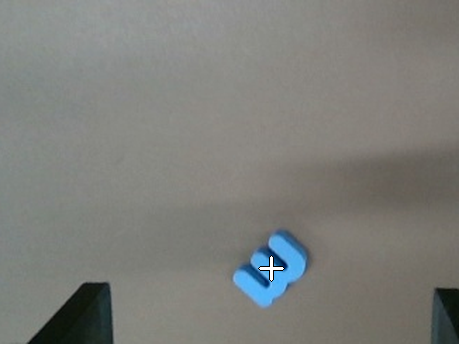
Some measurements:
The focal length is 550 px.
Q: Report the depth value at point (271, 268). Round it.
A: 11 inches.
